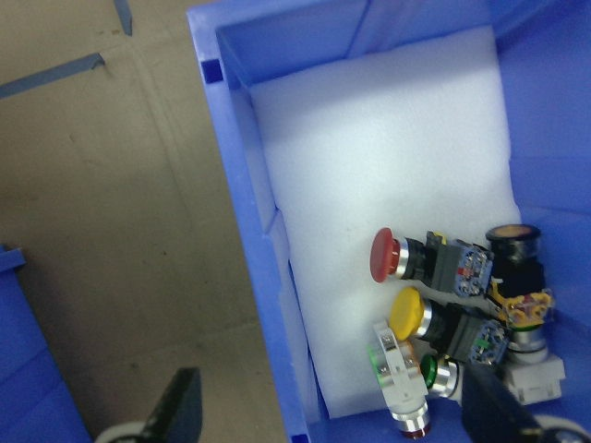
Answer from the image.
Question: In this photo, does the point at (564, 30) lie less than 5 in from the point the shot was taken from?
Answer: nope

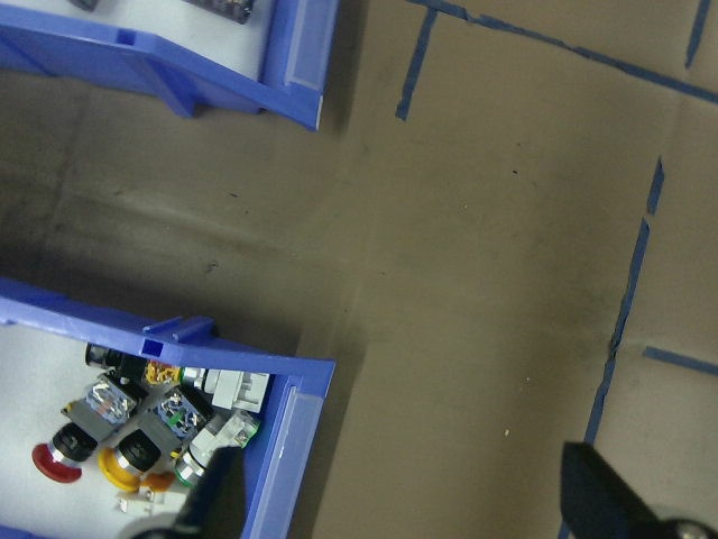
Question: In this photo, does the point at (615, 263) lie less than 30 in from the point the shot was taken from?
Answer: yep

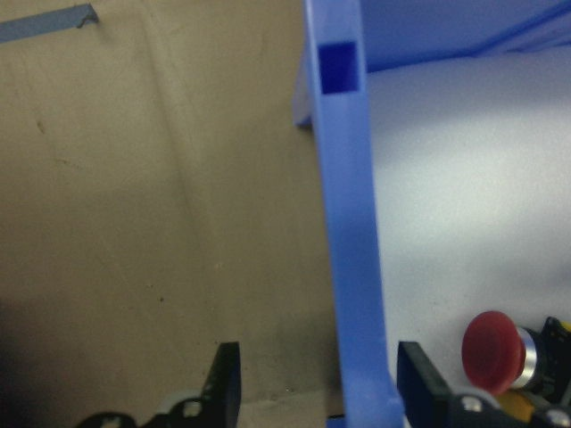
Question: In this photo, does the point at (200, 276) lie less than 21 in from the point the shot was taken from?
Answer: yep

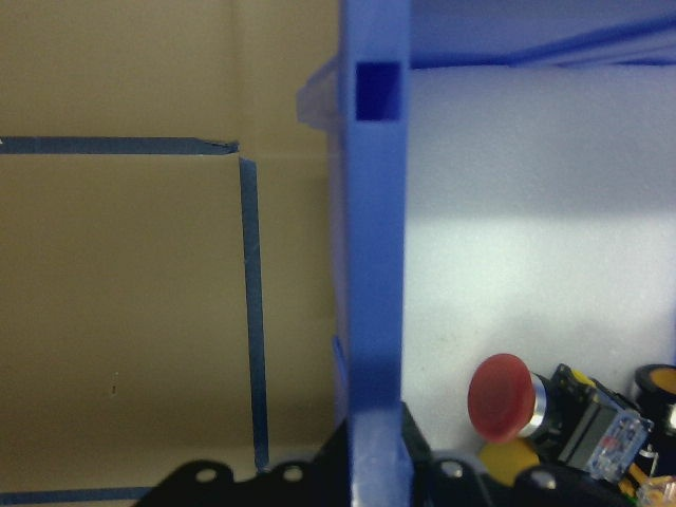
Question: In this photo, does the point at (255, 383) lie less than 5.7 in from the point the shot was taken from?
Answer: nope

